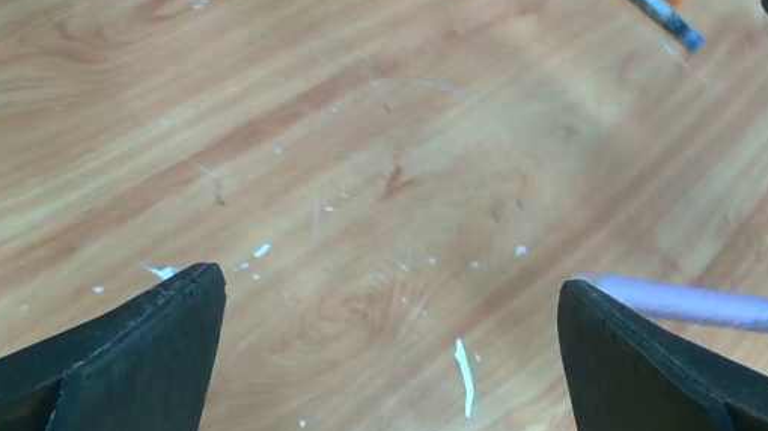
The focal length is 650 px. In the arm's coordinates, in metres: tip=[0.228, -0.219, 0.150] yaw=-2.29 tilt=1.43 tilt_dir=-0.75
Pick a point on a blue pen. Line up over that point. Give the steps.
Blue pen: pixel (654, 3)
Where the gripper would land: (331, 425)
Error right in the image ~ 0.192 m
Error up in the image ~ 0.276 m
Image right, in the arm's axes = (cos(yaw), sin(yaw)) = (cos(-2.29), sin(-2.29)) = (-0.659, -0.752)
Image up, in the arm's axes = (-sin(yaw), cos(yaw)) = (0.752, -0.659)
Move = error right * image right + error up * image up = 0.192 * (-0.659, -0.752) + 0.276 * (0.752, -0.659) = (0.081, -0.326) m
Goal = tip + move = (0.228, -0.219) + (0.081, -0.326) = (0.309, -0.545) m
Length of the move = sqrt(0.081**2 + (-0.326)**2) = 0.336 m
Lined up to begin with (within 0.02 m)? 0.336 >= 0.02, so no
